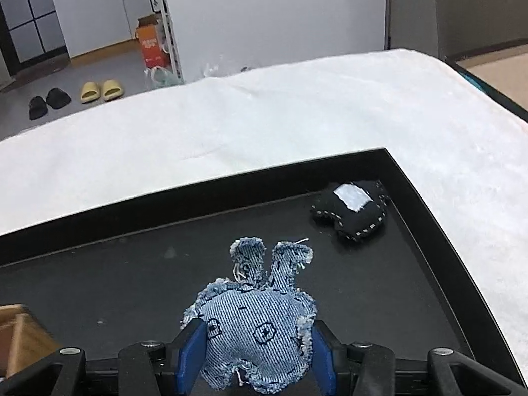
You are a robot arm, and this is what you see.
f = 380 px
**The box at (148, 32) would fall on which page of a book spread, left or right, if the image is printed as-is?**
left

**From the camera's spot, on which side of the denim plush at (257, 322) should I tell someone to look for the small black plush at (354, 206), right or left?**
right

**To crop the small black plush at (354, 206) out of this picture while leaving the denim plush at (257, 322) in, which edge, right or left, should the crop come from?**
right

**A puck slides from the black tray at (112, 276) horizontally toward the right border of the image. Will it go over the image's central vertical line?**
yes

